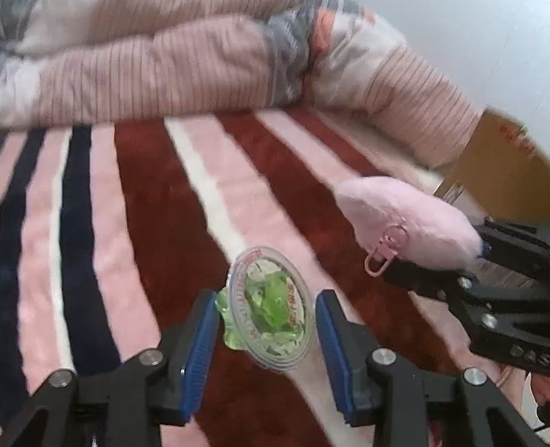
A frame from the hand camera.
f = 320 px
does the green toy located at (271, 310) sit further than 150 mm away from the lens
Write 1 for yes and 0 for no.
0
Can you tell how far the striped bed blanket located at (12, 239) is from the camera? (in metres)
roughly 0.206 m
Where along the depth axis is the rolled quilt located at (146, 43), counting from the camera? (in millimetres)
roughly 398 mm
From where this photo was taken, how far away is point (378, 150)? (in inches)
roughly 20.1 in
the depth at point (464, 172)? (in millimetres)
roughly 260 mm
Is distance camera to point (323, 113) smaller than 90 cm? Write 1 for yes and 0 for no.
1
